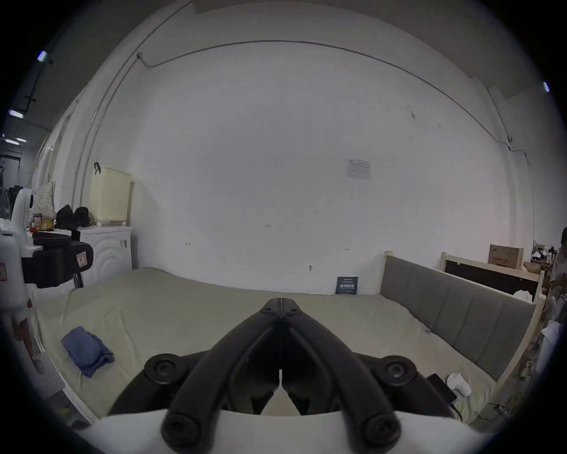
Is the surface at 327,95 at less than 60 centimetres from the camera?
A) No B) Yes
A) No
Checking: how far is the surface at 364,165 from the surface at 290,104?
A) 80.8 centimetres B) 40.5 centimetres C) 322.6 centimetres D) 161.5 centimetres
A) 80.8 centimetres
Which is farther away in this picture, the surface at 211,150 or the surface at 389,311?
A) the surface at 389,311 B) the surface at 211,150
B) the surface at 211,150
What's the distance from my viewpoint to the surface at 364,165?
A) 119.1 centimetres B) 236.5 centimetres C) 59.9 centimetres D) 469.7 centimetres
A) 119.1 centimetres
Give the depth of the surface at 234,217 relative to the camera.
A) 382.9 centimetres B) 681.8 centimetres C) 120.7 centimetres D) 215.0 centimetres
C) 120.7 centimetres
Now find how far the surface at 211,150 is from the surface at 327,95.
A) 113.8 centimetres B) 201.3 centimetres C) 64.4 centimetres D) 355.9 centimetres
A) 113.8 centimetres
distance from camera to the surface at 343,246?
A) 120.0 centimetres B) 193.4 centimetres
A) 120.0 centimetres
